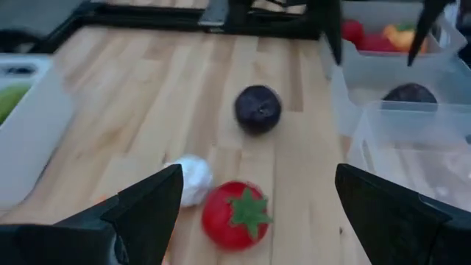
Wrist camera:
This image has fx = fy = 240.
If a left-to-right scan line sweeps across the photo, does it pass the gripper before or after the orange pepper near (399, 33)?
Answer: before
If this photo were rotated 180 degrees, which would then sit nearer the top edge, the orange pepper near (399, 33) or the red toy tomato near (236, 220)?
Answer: the red toy tomato
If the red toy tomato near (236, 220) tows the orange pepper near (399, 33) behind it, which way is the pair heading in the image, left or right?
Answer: left
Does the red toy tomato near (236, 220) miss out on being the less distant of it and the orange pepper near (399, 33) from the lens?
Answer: no
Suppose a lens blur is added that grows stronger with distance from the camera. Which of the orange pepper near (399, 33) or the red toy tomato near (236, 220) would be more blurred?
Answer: the orange pepper
